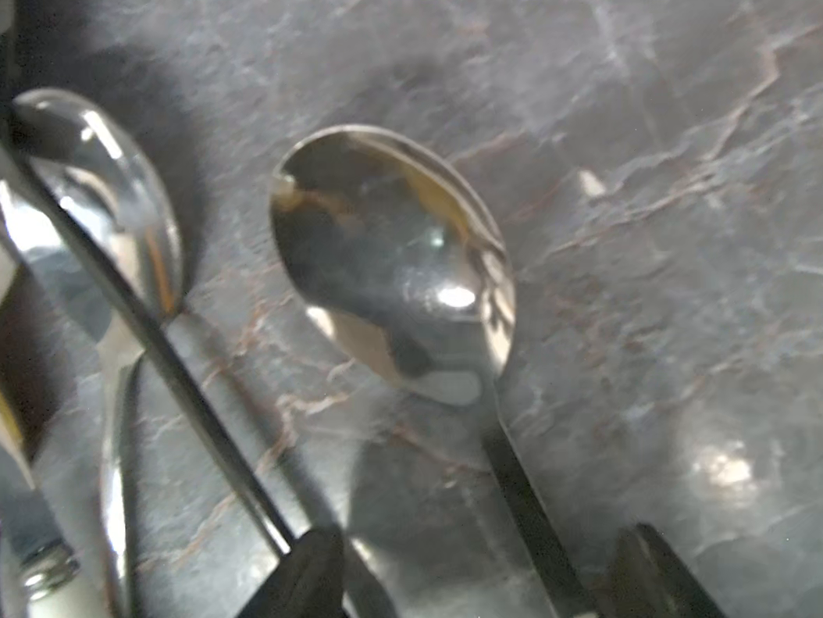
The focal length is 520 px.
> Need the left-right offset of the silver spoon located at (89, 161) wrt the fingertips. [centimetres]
Left: 7.1 centimetres
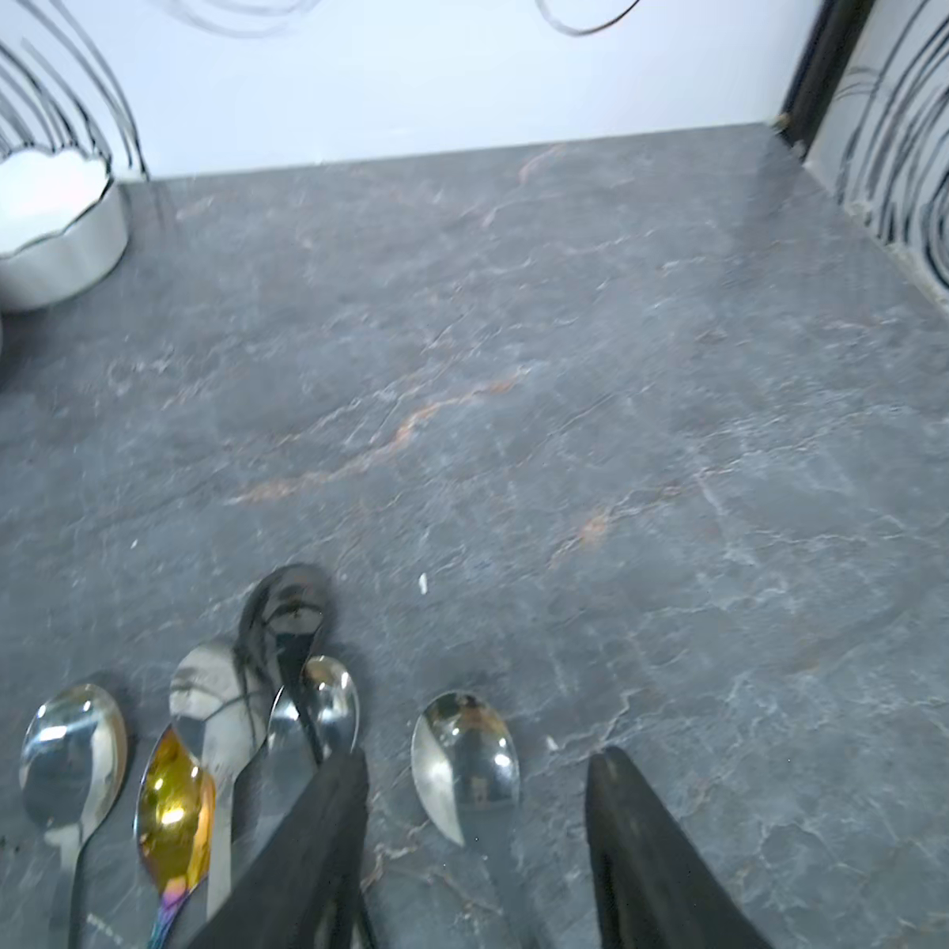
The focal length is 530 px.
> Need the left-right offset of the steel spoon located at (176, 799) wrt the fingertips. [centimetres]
Left: 10.5 centimetres
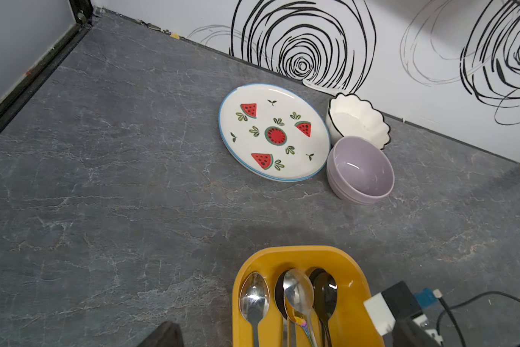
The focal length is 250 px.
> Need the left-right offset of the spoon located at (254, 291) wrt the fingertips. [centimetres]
Left: 3.8 centimetres
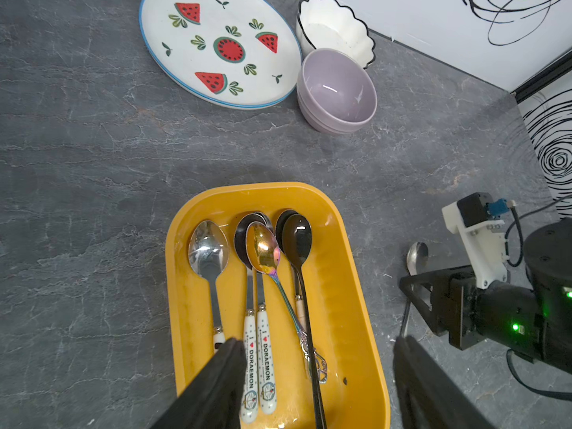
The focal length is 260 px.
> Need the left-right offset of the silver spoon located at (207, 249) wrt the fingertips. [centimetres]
Left: 10.9 centimetres
